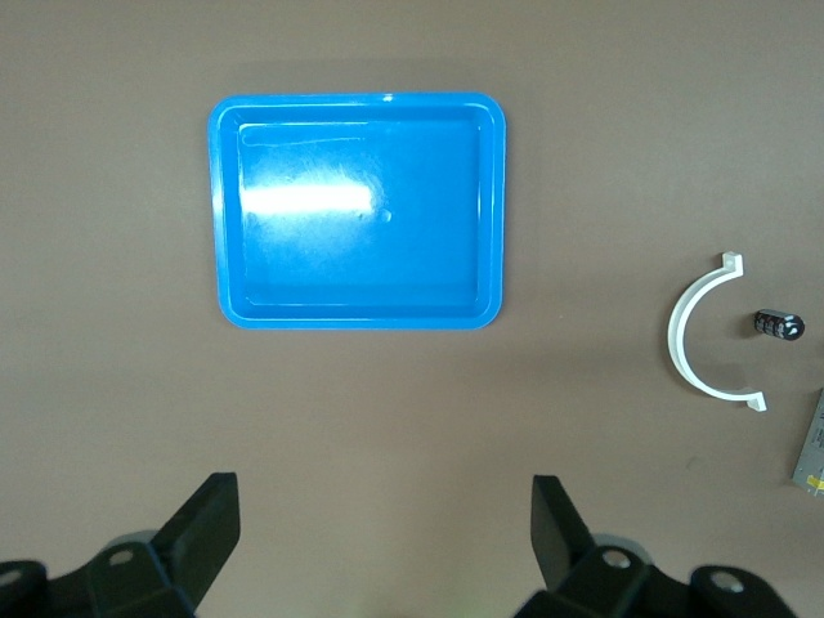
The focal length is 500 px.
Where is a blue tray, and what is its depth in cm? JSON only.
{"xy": [358, 202], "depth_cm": 59.4}
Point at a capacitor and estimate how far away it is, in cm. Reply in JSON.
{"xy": [774, 322], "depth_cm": 57.8}
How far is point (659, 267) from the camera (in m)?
0.601
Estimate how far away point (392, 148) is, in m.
0.583
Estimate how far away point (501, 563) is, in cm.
67.3
